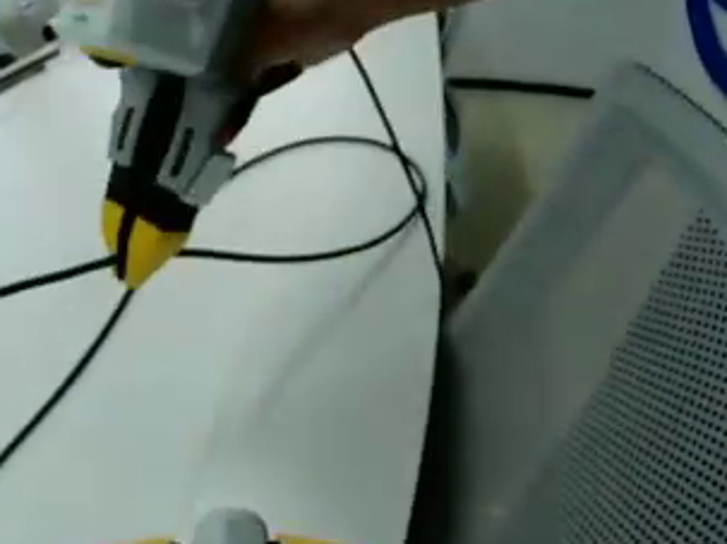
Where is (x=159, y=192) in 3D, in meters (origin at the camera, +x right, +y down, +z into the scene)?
(-0.104, -0.043, 0.246)

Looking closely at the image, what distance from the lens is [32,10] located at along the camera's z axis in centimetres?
183.9

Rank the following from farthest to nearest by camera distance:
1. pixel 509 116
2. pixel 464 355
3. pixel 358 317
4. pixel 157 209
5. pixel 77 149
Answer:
1. pixel 509 116
2. pixel 77 149
3. pixel 358 317
4. pixel 464 355
5. pixel 157 209

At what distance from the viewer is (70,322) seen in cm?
40.3

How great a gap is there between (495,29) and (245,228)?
81.94 inches

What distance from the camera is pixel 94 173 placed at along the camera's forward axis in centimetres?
59.6

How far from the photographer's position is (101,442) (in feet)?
1.041

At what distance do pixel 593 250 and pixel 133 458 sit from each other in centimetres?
31.9

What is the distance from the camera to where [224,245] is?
0.466 meters

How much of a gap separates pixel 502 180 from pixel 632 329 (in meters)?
1.680

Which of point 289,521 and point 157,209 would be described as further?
point 289,521

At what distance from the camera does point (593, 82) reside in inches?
86.69

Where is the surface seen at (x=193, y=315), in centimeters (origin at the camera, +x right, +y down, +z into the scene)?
(-14.1, 3.6, 40.4)

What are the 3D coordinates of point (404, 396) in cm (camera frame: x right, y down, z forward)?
(3.0, 8.4, 34.4)

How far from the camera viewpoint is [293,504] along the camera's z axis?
0.288 metres

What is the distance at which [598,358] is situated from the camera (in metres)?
0.232

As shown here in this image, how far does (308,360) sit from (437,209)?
0.678ft

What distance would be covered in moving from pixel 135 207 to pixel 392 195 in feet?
0.971

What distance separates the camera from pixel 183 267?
17.62 inches

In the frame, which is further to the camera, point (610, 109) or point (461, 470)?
point (461, 470)

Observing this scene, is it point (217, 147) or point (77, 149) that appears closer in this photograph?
point (217, 147)

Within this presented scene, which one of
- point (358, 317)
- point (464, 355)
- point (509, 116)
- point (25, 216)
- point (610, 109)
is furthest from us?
point (509, 116)

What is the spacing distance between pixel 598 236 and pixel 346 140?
1.296 ft
